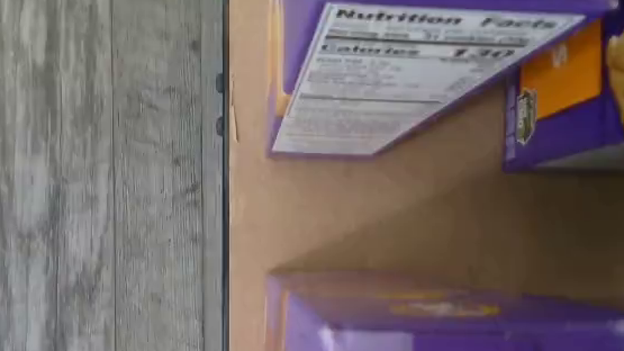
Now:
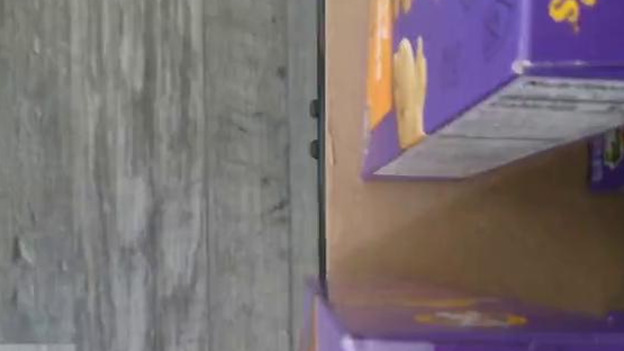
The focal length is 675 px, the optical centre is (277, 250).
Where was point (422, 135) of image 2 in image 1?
[285, 97]
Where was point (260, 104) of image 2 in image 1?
[171, 79]
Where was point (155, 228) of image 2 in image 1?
[57, 211]
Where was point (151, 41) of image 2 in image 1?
[53, 10]
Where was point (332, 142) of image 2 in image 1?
[235, 117]
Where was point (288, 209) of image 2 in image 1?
[200, 192]
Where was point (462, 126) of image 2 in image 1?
[318, 83]
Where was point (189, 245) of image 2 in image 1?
[94, 230]
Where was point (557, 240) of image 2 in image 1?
[469, 225]
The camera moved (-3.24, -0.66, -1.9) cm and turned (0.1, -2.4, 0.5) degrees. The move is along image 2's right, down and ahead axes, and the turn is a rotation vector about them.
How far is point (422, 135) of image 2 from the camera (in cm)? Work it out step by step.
Match in image 1: (285, 97)
Lens distortion: small
Without the rotation = (285, 97) rotated by (-0.1, 2.4, -0.5) degrees = (312, 98)
Shift in x = 312 − 422 = -110 px
Pixels from centre = 312 − 277 = 35 px
Depth = (focal length × move right − pixels from centre × move ahead) ÷ shift = (675 × (-3.24) − 35 × (-1.9)) ÷ (-110) = (-2187 − (-66.5)) ÷ (-110) = -2120.5 ÷ (-110) = 19.3 cm
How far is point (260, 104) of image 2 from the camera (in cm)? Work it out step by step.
Match in image 1: (171, 79)
Lens distortion: small
Without the rotation = (171, 79) rotated by (-0.1, 2.4, -0.5) degrees = (198, 82)
Shift in x = 198 − 260 = -62 px
Pixels from centre = 198 − 277 = -79 px
Depth = (focal length × move right − pixels from centre × move ahead) ÷ shift = (675 × (-3.24) − (-79) × (-1.9)) ÷ (-62) = (-2187 − 150.1) ÷ (-62) = -2337.1 ÷ (-62) = 37.7 cm
